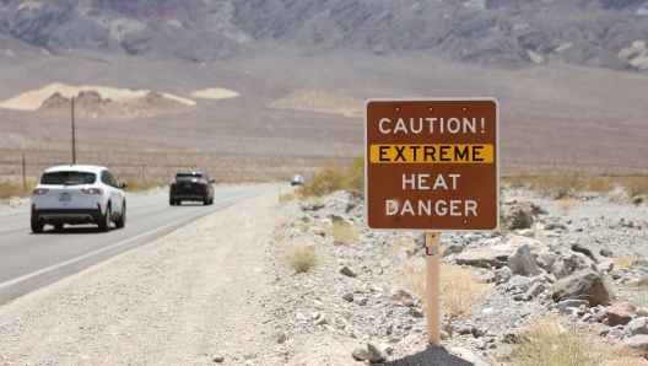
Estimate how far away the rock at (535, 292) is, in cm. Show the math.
Edges: (523, 299), (544, 284)
Real size ≈ 27.9 cm
Apparent size = sqrt((544 - 523)^2 + (299 - 284)^2) = 26 px
Focal length ≈ 830 px
Depth = focal length * real size / apparent size = 830 * 27.9 / 26 = 890.7 cm
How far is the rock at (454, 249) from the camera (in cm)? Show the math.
Edges: (443, 252), (463, 247)
Real size ≈ 34.0 cm
Apparent size = sqrt((463 - 443)^2 + (252 - 247)^2) = 21 px
Depth = focal length * real size / apparent size = 830 * 34.0 / 21 = 1343.8 cm
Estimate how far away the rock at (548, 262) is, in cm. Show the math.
Edges: (553, 251), (544, 269)
Real size ≈ 26.6 cm
Apparent size = sqrt((553 - 544)^2 + (269 - 251)^2) = 20 px
Depth = focal length * real size / apparent size = 830 * 26.6 / 20 = 1103.9 cm
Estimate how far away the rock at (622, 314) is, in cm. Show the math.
Edges: (606, 313), (634, 313)
Real size ≈ 25.3 cm
Apparent size = 634 - 606 = 28 px
Depth = focal length * real size / apparent size = 830 * 25.3 / 28 = 750.0 cm
